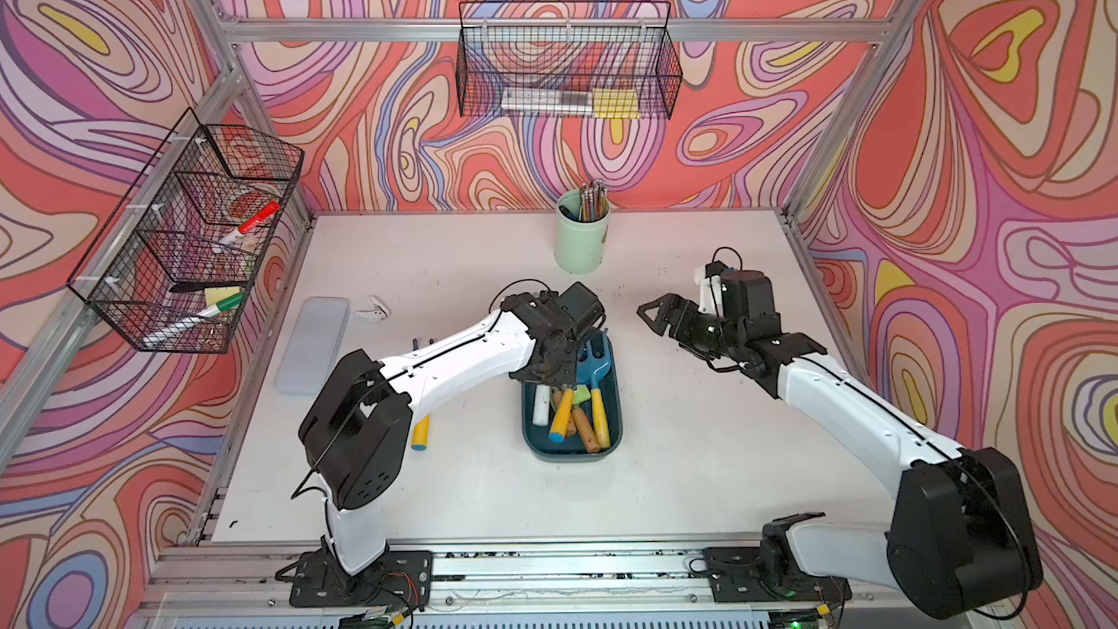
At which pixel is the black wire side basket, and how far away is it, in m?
(170, 271), 0.753 m
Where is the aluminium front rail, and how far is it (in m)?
(573, 601), 0.737 m
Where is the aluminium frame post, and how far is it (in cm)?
(850, 118), 104.9 cm
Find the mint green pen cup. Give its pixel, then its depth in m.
(582, 215), 1.060 m
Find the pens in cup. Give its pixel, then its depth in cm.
(592, 201), 102.9 cm
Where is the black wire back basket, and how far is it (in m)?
(570, 58), 0.989 m
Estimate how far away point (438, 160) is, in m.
1.163
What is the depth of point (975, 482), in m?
0.456
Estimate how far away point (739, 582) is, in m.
0.741
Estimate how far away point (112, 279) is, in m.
0.638
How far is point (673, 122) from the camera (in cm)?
109.5
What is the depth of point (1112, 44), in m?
0.578
